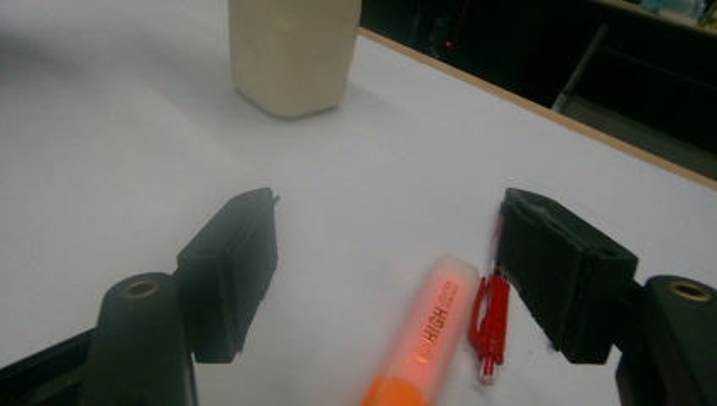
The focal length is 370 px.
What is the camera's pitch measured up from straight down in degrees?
51

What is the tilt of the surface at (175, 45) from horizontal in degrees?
0

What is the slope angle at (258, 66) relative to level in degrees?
88

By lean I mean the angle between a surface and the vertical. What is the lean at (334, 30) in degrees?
1

